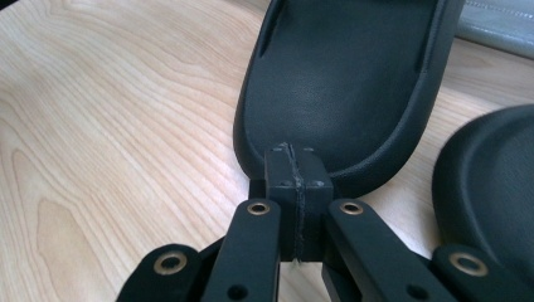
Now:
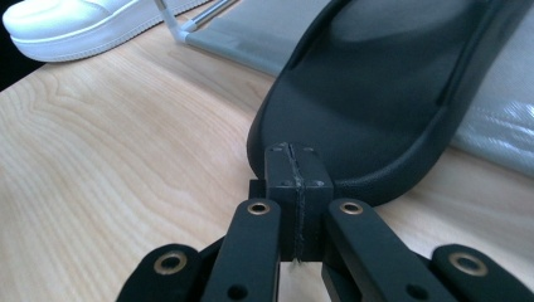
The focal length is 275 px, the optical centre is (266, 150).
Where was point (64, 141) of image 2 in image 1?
[84, 37]
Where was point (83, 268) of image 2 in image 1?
[112, 119]
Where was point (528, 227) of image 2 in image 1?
[469, 74]
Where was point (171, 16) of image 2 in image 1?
out of view
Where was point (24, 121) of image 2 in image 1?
[43, 24]
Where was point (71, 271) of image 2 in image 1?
[102, 121]
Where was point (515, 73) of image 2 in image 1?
out of view
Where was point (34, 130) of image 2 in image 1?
[54, 30]
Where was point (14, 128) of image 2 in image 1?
[34, 30]
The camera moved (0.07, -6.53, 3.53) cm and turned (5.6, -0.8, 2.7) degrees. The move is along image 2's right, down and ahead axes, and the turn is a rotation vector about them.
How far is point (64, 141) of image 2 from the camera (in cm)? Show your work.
Same point in image 1: (84, 37)
Lens distortion: small
Without the rotation = (84, 37) rotated by (-5.6, 0.8, -2.7) degrees = (91, 76)
Disparity in y = 76 − 141 = -65 px
Pixels from centre = 76 − 150 = -74 px
Depth = (focal length × move down − pixels from centre × move ahead) / disparity = (275 × (-6.53) − (-74) × 3.53) / (-65) = (-1795.75 − (-261.22)) / (-65) = -1534.53 / (-65) = 23.6 cm
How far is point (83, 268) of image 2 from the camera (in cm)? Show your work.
Same point in image 1: (112, 119)
Lens distortion: small
Without the rotation = (112, 119) rotated by (-5.6, 0.8, -2.7) degrees = (117, 153)
Disparity in y = 153 − 268 = -115 px
Pixels from centre = 153 − 150 = 3 px
Depth = (focal length × move down − pixels from centre × move ahead) / disparity = (275 × (-6.53) − 3 × 3.53) / (-115) = (-1795.75 − 10.59) / (-115) = -1806.34 / (-115) = 15.7 cm
